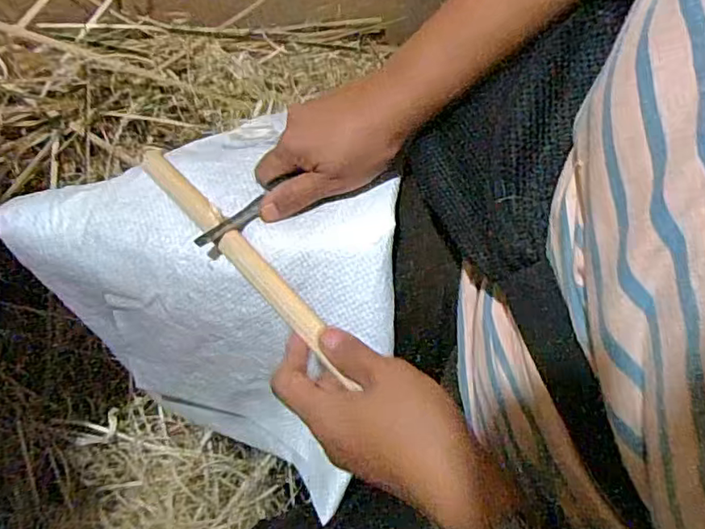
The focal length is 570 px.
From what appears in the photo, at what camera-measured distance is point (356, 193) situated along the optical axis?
1.289 ft

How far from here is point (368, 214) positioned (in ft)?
1.264

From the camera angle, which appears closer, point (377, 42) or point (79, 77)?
point (79, 77)

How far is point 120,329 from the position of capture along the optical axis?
1.565 feet

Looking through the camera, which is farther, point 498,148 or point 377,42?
point 377,42

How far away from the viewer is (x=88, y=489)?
569 millimetres

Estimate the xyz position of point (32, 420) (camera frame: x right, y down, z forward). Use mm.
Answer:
(-315, 154, 562)

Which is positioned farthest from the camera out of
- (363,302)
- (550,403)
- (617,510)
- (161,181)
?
(161,181)

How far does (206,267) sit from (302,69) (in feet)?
1.268

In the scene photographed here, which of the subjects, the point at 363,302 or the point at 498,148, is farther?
the point at 363,302

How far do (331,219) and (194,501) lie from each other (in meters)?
0.372

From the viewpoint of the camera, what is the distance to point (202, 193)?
419 millimetres

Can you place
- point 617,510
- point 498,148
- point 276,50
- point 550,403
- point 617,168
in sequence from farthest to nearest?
point 276,50 > point 498,148 > point 550,403 > point 617,510 > point 617,168

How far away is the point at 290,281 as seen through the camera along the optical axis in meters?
0.390

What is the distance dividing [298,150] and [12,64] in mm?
354

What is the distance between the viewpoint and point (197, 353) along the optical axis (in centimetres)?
46.4

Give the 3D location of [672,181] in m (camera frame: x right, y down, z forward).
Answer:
(0.099, -0.026, 0.176)

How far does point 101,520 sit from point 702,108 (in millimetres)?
606

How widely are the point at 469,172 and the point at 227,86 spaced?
1.277 ft

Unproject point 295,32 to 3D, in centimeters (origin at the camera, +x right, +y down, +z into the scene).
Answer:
(-7.6, -30.8, 75.7)

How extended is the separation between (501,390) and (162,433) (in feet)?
1.352

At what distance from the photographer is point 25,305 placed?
58.0cm

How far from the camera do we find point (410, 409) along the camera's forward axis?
28.9cm
